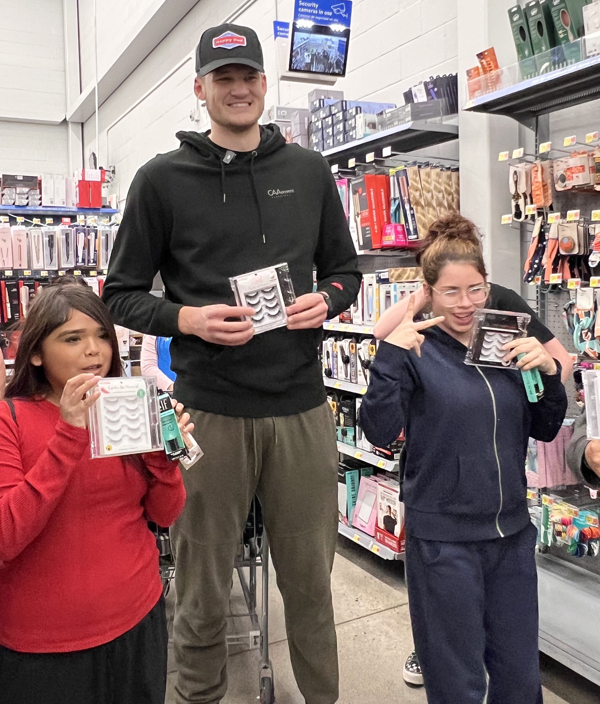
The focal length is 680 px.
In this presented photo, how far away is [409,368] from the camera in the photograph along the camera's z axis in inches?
66.0

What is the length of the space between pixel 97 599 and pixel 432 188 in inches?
107

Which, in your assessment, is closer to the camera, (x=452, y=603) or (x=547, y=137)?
(x=452, y=603)

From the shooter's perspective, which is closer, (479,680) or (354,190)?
(479,680)

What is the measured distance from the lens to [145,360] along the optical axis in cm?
323

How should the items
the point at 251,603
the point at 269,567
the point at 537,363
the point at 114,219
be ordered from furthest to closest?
1. the point at 114,219
2. the point at 269,567
3. the point at 251,603
4. the point at 537,363

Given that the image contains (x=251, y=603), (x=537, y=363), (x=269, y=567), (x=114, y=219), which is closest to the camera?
(x=537, y=363)

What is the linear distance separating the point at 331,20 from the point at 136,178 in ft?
7.75

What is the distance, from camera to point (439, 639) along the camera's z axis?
1619mm

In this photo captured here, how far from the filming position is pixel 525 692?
1.62 meters

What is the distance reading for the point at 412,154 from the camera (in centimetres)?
417

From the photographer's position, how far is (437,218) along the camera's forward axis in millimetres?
3502

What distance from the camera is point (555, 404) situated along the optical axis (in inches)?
66.2

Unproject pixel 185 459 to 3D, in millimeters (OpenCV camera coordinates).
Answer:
(-219, 204, 1302)

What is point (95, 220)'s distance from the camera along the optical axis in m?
7.10

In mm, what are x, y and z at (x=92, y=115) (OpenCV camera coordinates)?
(-3418, -3889, 11299)

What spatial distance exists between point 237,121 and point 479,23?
6.70 feet

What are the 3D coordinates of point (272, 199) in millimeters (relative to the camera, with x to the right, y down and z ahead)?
(-72, -392, 1771)

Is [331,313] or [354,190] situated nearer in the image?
[331,313]

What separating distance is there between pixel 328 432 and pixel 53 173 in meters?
11.5

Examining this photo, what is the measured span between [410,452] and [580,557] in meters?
1.68

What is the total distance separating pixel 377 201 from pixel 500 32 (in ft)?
3.14

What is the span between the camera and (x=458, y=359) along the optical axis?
170cm
